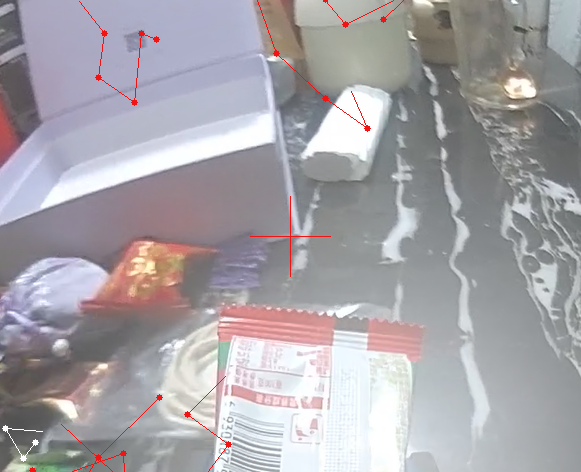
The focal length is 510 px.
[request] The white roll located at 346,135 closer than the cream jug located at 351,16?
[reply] yes
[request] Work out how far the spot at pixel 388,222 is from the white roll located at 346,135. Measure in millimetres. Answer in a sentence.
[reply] distance from the spot at pixel 388,222 to the white roll located at 346,135 is roughly 85 mm
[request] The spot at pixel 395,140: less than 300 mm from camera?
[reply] no
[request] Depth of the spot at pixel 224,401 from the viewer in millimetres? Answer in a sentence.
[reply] Seen from the camera, the spot at pixel 224,401 lies at a depth of 119 mm.
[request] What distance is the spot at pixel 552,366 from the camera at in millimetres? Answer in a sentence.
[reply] Relative to the camera, the spot at pixel 552,366 sits at a depth of 175 mm.
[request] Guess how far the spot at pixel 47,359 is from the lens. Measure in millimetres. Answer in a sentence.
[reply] The spot at pixel 47,359 lies at roughly 212 mm from the camera.
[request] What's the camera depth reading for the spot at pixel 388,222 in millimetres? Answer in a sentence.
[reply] The distance from the camera to the spot at pixel 388,222 is 278 mm.
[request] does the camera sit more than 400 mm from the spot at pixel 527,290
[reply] no
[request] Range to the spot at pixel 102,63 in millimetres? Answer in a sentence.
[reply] The z-distance from the camera to the spot at pixel 102,63 is 435 mm.
